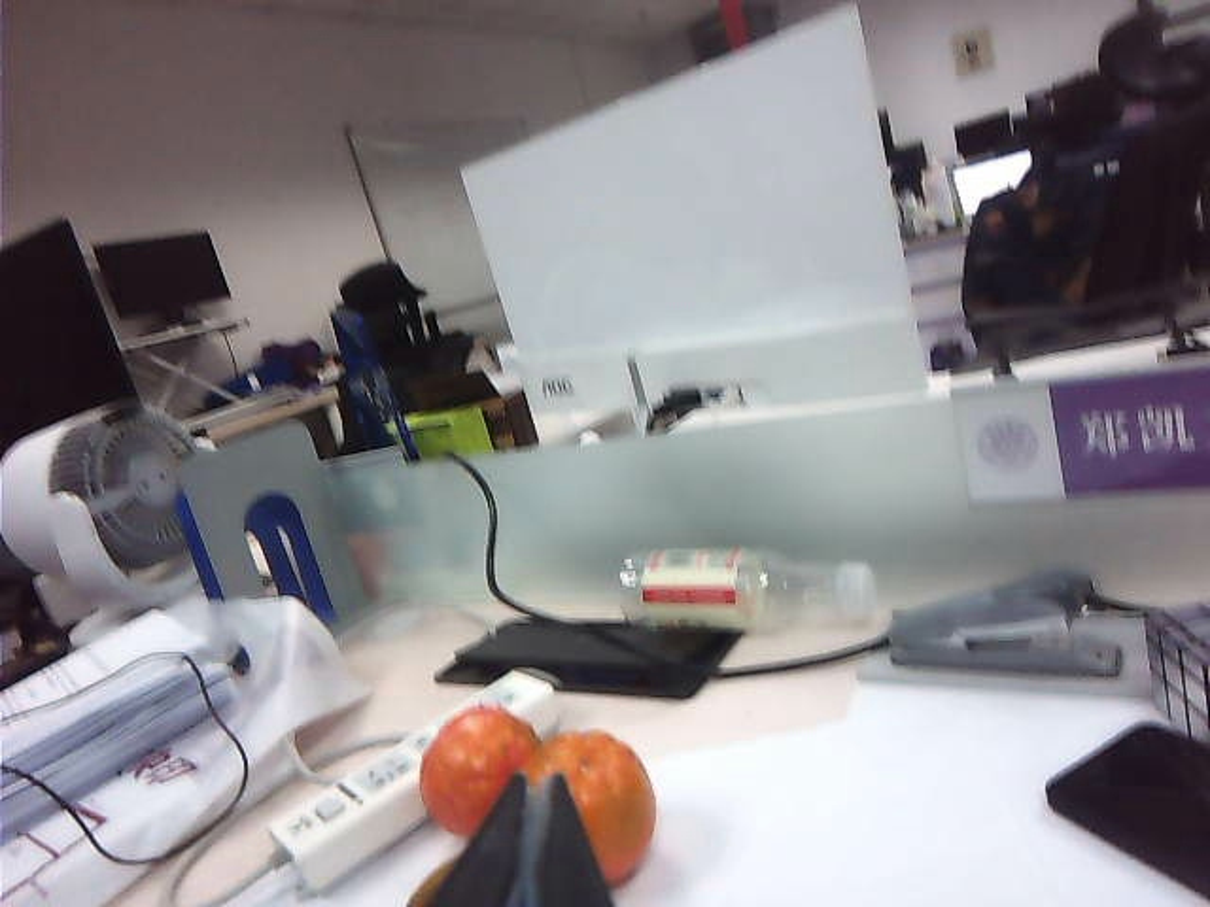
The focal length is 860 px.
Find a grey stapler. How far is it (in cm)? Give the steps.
Location: (1010, 628)
Opposite edges: (1005, 586), (1005, 669)
Apparent size = 669 - 586 = 83 px
Actual size: about 5.3 cm
Depth = focal length * actual size / apparent size = 860 * 5.3 / 83 = 54.9 cm
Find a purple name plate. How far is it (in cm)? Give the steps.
Location: (1131, 433)
Opposite edges: (1129, 377), (1136, 488)
Apparent size = sqrt((1136 - 1129)^2 + (488 - 377)^2) = 111 px
Actual size: about 7.3 cm
Depth = focal length * actual size / apparent size = 860 * 7.3 / 111 = 56.6 cm
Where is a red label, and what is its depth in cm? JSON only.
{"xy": [656, 594], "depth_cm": 69.7}
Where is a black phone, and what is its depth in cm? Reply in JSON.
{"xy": [1140, 792], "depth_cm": 40.7}
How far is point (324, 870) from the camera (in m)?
0.511
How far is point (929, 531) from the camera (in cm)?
63.4
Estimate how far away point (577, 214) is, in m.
0.916
